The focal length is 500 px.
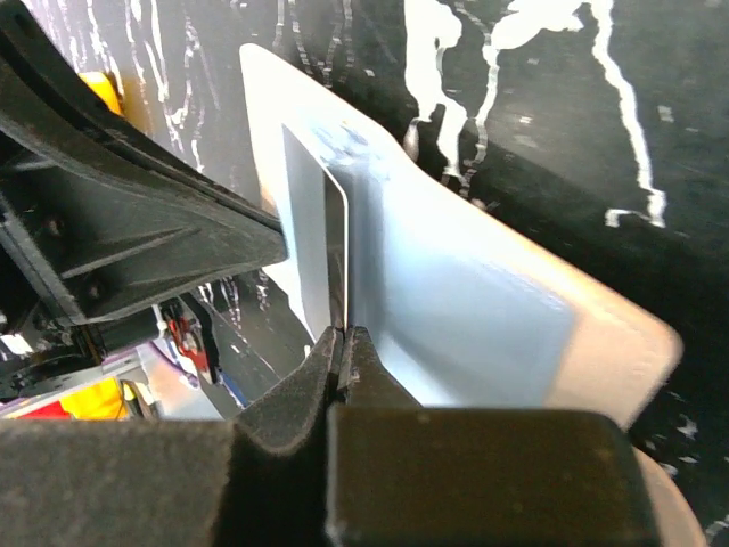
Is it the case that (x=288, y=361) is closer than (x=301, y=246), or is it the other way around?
(x=301, y=246)

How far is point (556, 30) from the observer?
3.74 inches

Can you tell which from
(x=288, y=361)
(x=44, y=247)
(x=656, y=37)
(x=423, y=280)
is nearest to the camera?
(x=656, y=37)

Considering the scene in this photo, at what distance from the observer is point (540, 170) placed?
0.352ft

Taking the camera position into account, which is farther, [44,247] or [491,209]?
[44,247]

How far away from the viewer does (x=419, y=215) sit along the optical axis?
0.127m

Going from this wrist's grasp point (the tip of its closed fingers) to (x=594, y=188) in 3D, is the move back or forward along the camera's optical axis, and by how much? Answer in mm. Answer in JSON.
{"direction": "back", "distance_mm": 50}

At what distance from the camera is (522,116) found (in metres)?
0.107

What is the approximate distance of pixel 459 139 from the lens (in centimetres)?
12.3

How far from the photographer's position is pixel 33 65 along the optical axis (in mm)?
156

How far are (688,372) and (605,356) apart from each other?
0.019 metres

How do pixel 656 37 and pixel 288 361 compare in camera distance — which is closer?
pixel 656 37

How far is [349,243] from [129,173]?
0.248ft

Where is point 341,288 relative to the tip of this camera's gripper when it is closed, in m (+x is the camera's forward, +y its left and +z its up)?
(0.014, 0.001, 0.014)

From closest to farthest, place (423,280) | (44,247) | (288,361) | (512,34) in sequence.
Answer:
(512,34) < (423,280) < (44,247) < (288,361)

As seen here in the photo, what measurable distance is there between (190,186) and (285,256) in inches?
1.70

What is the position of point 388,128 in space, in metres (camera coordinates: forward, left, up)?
(0.142, -0.007, 0.042)

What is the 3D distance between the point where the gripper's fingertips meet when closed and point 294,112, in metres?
0.074

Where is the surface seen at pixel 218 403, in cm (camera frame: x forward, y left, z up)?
(42.6, 12.6, -11.3)

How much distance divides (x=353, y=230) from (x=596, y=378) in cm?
8.4

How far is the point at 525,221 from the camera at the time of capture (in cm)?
11.5

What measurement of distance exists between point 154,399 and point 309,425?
77.8cm

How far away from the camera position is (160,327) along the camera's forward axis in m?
0.423

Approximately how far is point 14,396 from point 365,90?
1.215ft

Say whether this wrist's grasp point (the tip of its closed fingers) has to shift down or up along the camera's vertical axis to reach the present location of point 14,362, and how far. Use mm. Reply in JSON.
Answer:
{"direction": "down", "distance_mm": 43}

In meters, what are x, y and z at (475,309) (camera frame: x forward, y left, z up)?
(0.117, -0.026, -0.009)

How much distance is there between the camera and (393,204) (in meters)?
0.134
